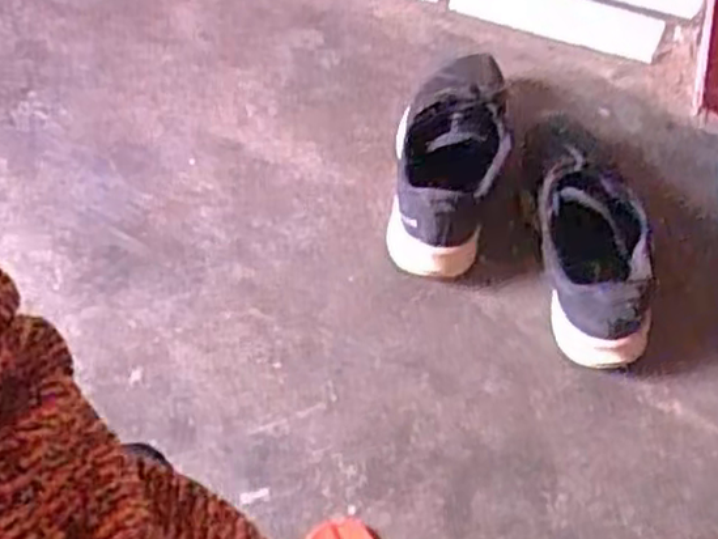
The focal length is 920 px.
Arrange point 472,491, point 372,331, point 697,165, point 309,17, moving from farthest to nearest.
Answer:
1. point 309,17
2. point 697,165
3. point 372,331
4. point 472,491

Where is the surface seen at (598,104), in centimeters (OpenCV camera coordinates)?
(25.8, -17.8, 98.7)

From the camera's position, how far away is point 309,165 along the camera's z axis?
3.019 ft

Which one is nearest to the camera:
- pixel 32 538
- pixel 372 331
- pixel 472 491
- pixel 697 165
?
pixel 32 538

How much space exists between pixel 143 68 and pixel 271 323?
33.9 centimetres

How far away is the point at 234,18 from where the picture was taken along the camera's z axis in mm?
1026

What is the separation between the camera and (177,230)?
2.871 feet

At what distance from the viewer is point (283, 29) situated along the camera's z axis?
40.33 inches

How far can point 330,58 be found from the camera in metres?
1.008

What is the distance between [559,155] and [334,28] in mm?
323

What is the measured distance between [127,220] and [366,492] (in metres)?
0.342

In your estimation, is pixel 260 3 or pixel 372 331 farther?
pixel 260 3

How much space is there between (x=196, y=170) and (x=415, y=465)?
365 mm

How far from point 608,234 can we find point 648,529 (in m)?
0.247

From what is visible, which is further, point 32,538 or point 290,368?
point 290,368

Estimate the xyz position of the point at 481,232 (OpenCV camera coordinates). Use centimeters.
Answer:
(10.8, -3.3, 80.8)

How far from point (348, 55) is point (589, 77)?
26.4 cm

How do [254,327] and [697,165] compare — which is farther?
[697,165]

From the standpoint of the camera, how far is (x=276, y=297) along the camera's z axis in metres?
0.840

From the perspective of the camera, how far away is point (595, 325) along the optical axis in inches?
30.27

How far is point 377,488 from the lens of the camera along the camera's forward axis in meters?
0.749

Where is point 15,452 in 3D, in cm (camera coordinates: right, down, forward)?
(-8.2, 4.4, 22.5)

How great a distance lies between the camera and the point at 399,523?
0.731m
